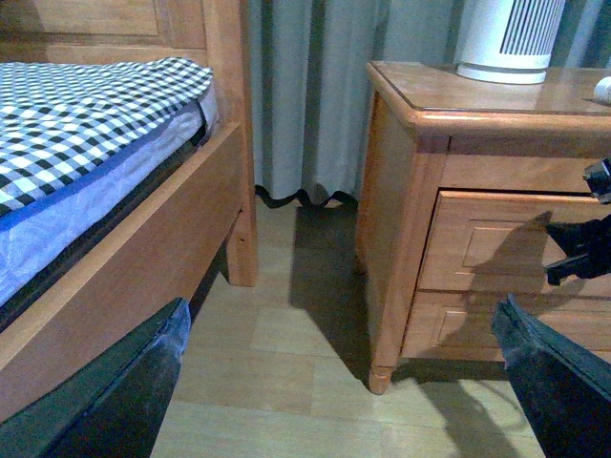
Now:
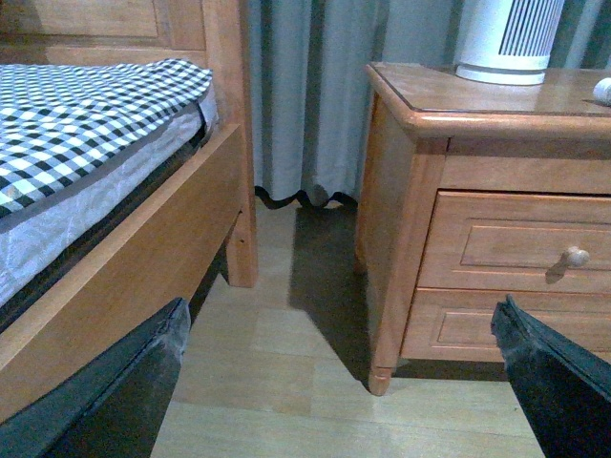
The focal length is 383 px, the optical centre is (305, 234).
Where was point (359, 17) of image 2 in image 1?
[360, 16]
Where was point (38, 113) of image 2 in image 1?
[39, 111]
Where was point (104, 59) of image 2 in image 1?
[104, 57]
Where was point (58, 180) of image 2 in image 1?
[59, 179]
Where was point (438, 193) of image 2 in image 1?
[439, 193]
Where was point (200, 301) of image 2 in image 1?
[201, 299]
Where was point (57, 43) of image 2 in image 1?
[58, 41]
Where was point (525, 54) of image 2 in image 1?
[526, 53]
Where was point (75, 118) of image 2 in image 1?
[76, 117]
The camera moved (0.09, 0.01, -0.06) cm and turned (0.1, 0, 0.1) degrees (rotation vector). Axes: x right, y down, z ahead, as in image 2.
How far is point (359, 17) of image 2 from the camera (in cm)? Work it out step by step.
Same point in image 1: (360, 16)
Lens distortion: small
With the camera's turn undone = (360, 16) rotated by (-0.1, 0, -0.1) degrees = (360, 17)
Shift in x = 360 - 359 = 1 px, too small to triangulate
Depth ≈ 92.7 cm
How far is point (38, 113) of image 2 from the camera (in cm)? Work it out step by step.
Same point in image 1: (39, 111)
Lens distortion: small
With the camera's turn undone = (39, 111) rotated by (-0.1, 0, -0.1) degrees = (39, 112)
Shift in x = 39 - 38 = 1 px, too small to triangulate
Depth ≈ 35.3 cm
